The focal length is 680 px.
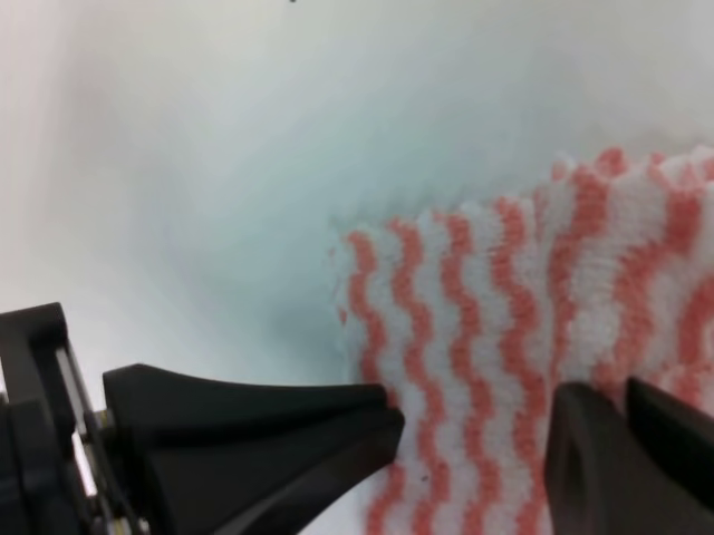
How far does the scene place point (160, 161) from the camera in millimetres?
249

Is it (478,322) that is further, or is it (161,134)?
(161,134)

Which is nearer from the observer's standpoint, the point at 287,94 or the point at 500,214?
the point at 500,214

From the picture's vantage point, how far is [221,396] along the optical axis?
6.06 inches

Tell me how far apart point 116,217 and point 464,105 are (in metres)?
0.139

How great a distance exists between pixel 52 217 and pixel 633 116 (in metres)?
0.218

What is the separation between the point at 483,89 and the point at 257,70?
8.0 cm

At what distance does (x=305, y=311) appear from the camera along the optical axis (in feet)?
0.708

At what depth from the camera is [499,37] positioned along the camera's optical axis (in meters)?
0.189

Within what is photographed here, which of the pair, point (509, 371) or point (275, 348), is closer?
point (509, 371)

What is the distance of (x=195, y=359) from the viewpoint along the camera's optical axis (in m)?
0.236

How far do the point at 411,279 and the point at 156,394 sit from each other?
0.213 feet

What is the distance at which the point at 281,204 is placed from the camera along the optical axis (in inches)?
8.70

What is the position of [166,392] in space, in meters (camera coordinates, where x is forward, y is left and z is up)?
(0.153, 0.040, -0.024)

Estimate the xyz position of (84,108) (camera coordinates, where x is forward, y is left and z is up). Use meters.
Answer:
(0.271, 0.103, 0.071)

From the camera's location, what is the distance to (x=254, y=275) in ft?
0.738

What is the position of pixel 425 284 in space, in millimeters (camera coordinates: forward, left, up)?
(163, -20, 1)

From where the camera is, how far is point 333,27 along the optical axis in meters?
0.215

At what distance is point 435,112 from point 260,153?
62 millimetres

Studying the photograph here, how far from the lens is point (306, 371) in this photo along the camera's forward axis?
0.215 metres

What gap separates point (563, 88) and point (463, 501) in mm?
109
